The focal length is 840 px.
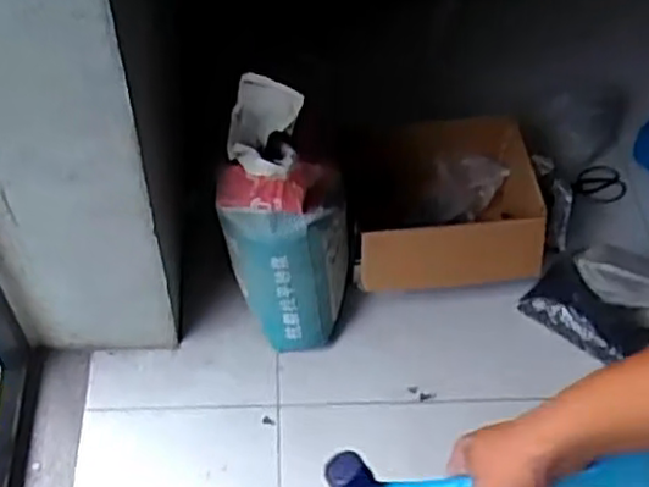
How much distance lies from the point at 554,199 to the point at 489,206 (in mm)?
159

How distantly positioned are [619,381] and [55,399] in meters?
1.18

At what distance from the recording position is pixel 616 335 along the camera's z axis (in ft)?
5.26

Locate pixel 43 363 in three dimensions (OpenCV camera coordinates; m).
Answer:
(-0.513, 0.218, 1.526)

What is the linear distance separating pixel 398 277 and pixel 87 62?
791mm

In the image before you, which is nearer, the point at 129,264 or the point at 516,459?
the point at 516,459

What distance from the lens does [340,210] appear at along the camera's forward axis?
1472mm

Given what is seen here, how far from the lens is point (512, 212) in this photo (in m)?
1.75

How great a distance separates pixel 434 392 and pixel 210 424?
1.356ft

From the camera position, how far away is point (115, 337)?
60.44 inches

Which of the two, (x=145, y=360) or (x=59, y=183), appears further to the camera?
(x=145, y=360)

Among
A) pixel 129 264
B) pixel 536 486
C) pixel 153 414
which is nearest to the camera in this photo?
pixel 536 486

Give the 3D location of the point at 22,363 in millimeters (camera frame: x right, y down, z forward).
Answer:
(-548, 217, 1520)

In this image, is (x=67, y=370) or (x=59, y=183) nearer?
(x=59, y=183)

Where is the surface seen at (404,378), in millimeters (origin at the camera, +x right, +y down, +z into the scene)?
(148, 251, 1564)

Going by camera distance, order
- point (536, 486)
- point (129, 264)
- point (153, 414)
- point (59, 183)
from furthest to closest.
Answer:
point (153, 414), point (129, 264), point (59, 183), point (536, 486)

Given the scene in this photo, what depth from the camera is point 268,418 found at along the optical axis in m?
1.52

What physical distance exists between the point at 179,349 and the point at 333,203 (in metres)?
0.42

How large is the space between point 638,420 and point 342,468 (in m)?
0.25

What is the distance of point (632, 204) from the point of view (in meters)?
1.81

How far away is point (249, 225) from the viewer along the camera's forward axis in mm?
1415

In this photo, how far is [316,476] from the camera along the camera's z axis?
4.764 ft

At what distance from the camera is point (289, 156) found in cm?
131.0
